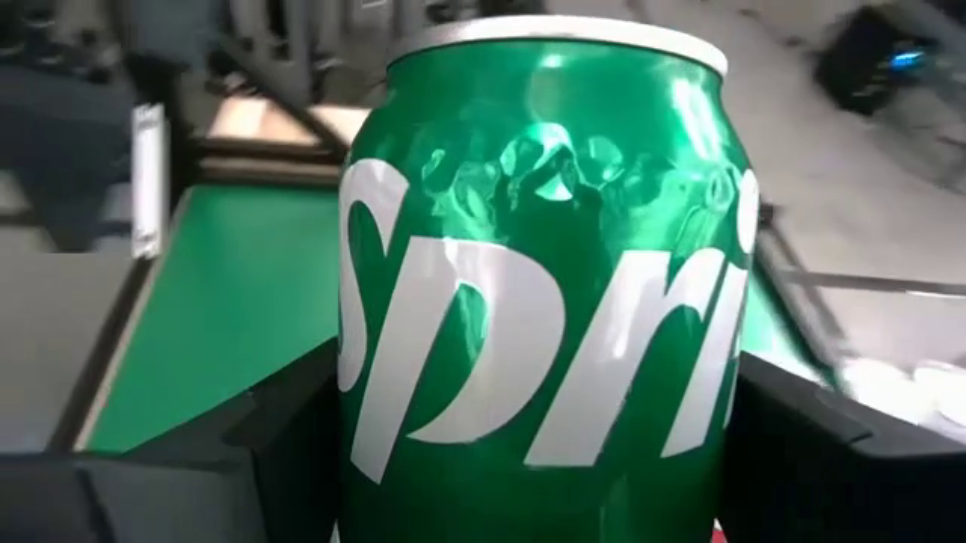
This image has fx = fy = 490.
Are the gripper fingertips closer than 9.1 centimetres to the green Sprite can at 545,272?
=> yes
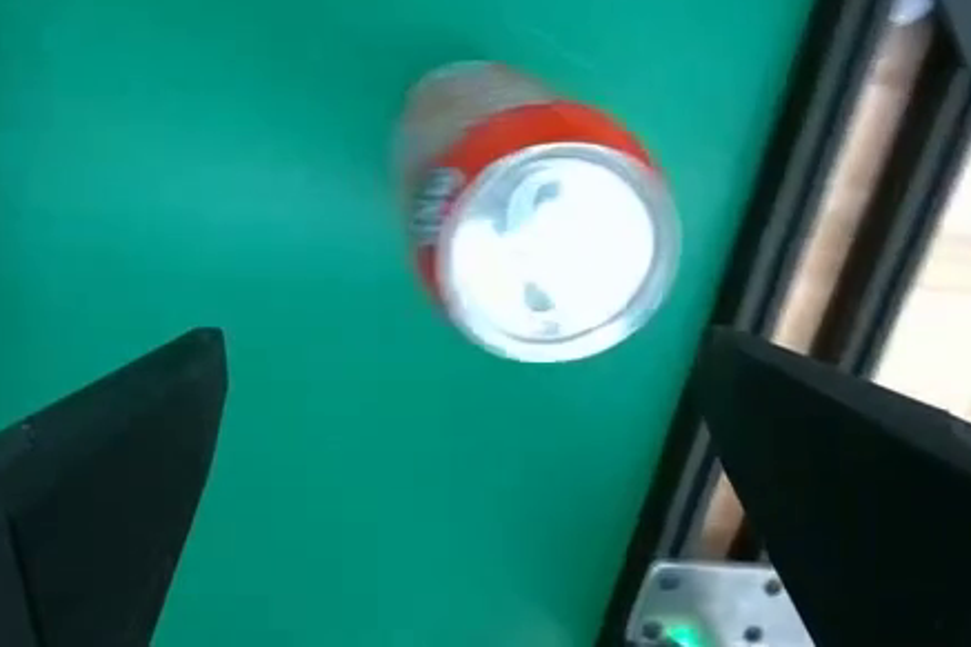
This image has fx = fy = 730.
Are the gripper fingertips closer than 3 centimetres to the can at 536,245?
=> no
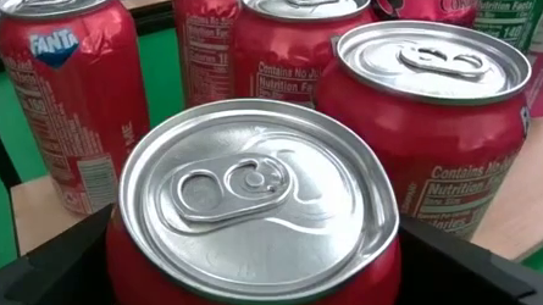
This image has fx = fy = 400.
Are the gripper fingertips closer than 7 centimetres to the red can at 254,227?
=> yes
